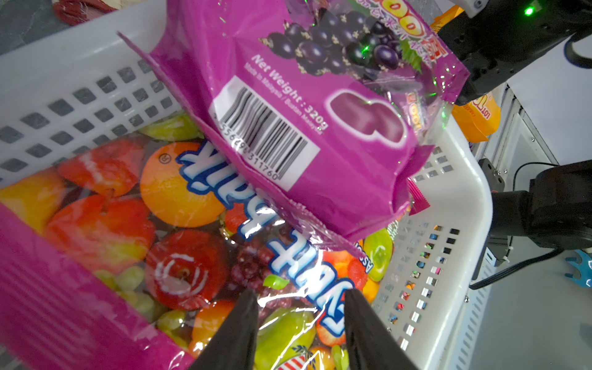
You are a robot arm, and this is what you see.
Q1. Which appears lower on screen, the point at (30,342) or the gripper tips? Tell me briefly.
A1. The point at (30,342) is lower in the picture.

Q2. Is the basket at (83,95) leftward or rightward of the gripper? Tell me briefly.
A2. It's left for the basket.

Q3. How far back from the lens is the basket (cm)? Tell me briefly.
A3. Estimated at 10.1cm.

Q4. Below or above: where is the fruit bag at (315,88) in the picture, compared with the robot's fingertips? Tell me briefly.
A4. The fruit bag at (315,88) appears above the robot's fingertips in the picture.

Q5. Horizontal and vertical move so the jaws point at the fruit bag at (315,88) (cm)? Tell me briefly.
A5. 0.7cm to the right and 8.2cm up.

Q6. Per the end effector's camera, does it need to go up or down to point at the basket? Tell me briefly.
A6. Move the hand up.

